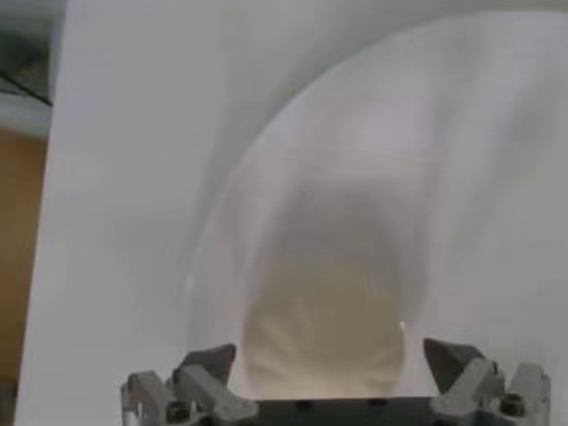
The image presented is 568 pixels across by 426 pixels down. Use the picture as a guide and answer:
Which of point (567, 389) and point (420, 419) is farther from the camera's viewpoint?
point (567, 389)

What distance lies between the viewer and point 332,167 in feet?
0.83

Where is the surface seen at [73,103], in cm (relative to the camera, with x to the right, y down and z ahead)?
(-11.1, -5.8, 28.5)

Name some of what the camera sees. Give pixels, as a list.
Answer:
- baozi [322, 324]

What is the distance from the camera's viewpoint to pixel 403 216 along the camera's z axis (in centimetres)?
25.7

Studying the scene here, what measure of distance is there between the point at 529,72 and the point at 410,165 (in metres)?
0.07

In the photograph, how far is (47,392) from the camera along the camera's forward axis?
284 millimetres

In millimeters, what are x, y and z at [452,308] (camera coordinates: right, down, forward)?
(87, 49, 256)

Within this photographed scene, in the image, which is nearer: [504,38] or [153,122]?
[504,38]

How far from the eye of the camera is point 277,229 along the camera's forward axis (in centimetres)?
25.7

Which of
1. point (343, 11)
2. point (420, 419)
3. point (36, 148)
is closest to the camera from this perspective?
point (420, 419)

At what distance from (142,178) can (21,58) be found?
2.721 ft

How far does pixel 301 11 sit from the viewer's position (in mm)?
270

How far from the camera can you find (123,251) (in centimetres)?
28.0

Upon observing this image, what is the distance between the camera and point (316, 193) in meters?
0.26

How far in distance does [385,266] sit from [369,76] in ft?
0.31

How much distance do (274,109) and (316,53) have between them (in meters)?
0.04

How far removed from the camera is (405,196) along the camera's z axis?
257 mm
